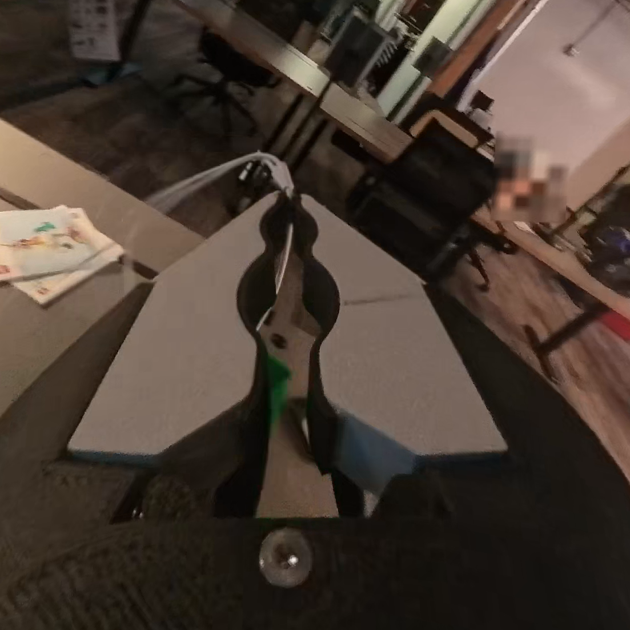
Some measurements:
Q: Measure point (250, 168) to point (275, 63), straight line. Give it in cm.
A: About 69.0 centimetres
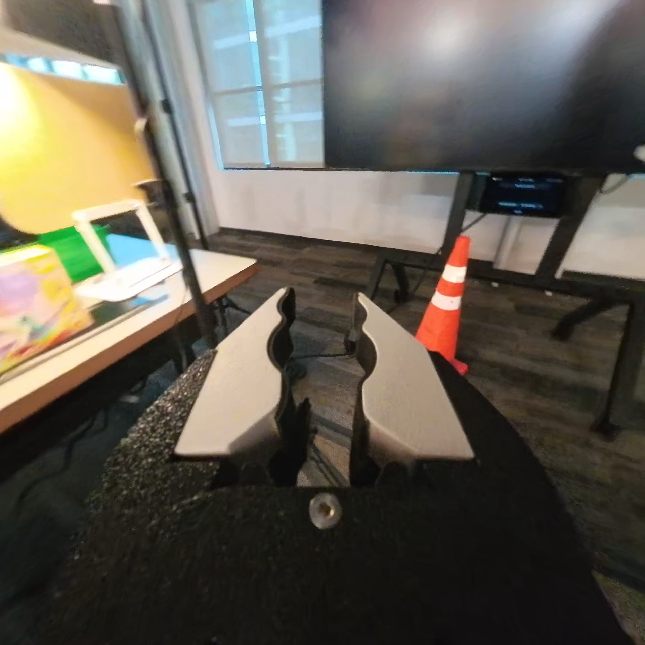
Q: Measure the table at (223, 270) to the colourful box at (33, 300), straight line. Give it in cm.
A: About 34.9 centimetres
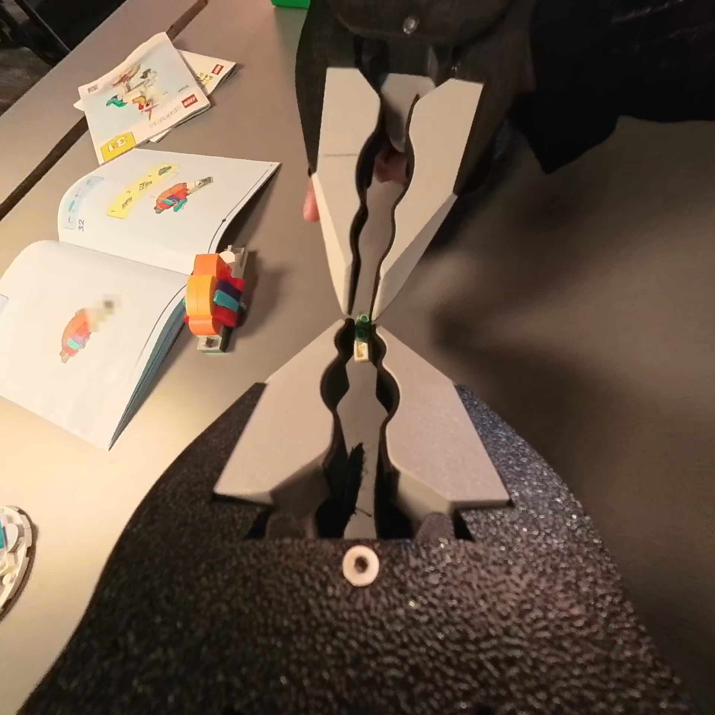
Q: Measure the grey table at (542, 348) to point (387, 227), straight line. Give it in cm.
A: About 12.6 centimetres
